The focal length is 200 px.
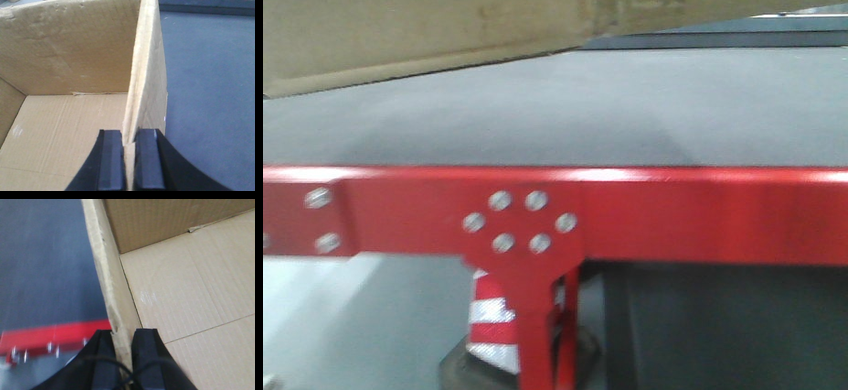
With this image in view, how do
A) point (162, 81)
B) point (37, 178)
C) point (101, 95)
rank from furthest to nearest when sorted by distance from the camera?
1. point (101, 95)
2. point (37, 178)
3. point (162, 81)

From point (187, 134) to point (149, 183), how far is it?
468 millimetres

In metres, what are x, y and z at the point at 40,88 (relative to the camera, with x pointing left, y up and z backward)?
(0.176, 0.001, -0.402)

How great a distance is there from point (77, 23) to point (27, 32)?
0.248ft

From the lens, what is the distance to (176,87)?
23.45 inches

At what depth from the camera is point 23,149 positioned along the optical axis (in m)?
0.35

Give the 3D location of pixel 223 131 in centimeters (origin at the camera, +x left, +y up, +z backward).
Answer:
(-24.6, -10.9, -50.4)

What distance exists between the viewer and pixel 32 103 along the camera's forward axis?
0.44 m

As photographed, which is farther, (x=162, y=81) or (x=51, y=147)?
(x=51, y=147)

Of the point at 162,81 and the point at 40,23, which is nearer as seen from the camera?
the point at 162,81

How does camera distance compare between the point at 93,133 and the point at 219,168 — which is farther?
the point at 219,168

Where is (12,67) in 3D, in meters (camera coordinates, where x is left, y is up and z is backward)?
(0.195, 0.037, -0.339)

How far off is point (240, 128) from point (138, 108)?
489mm

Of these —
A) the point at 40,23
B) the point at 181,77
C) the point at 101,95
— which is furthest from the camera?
the point at 181,77

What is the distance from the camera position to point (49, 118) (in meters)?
0.38

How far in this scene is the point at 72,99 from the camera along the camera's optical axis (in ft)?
1.32

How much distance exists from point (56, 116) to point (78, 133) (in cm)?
6.9

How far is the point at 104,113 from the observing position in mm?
353

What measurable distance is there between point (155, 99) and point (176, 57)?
58.6 centimetres

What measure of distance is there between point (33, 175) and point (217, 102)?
49.0cm

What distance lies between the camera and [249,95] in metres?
0.56

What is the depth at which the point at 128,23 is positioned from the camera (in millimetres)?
234

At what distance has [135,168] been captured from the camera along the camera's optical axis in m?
0.08
